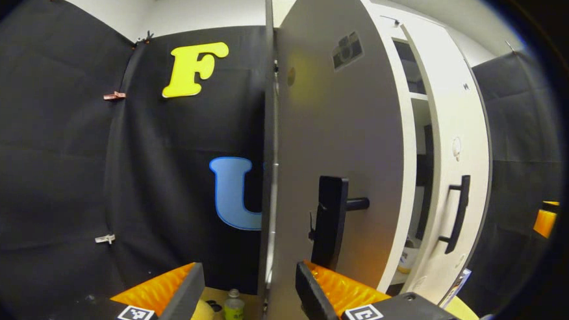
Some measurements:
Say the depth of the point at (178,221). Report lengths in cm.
74.7 centimeters
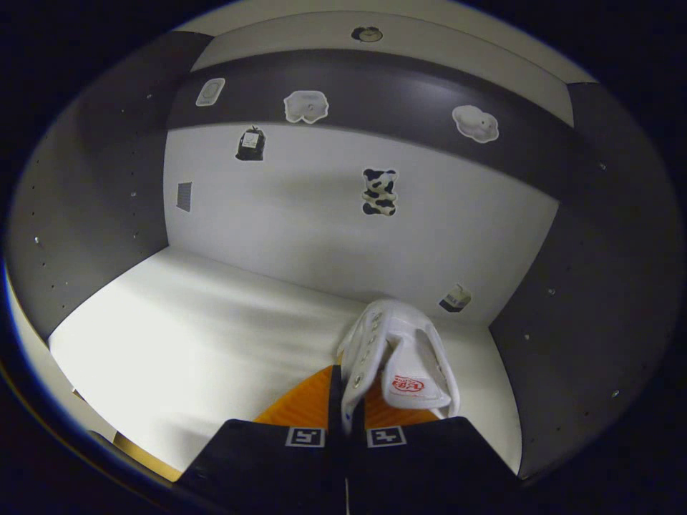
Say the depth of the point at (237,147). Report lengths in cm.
20.9 centimeters
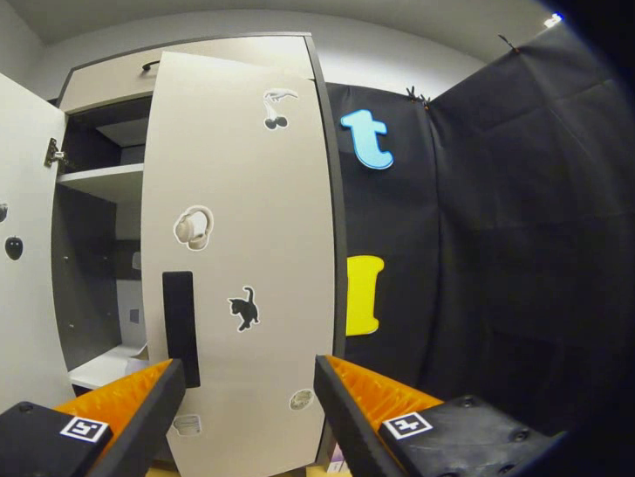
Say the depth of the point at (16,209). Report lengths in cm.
22.4 centimeters
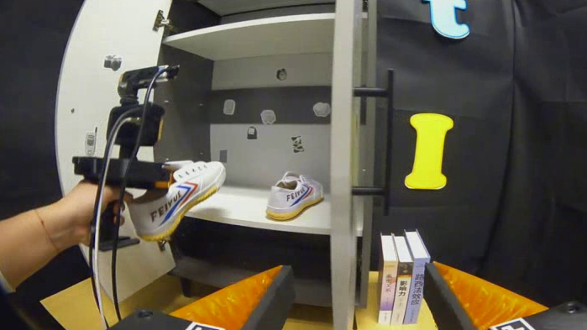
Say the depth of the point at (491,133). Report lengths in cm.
87.5 centimeters
